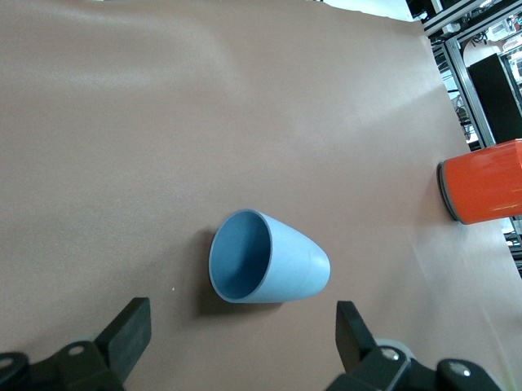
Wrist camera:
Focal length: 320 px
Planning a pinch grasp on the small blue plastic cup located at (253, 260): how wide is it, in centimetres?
I'd estimate 6.8 cm.
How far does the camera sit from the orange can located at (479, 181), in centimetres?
71.7 cm from the camera.
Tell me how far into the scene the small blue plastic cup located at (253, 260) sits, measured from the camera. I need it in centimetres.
Maybe 30.4 cm.
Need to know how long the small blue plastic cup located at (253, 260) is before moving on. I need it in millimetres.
Probably 108 mm.
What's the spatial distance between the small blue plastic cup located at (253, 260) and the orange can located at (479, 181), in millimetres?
659 mm or so.
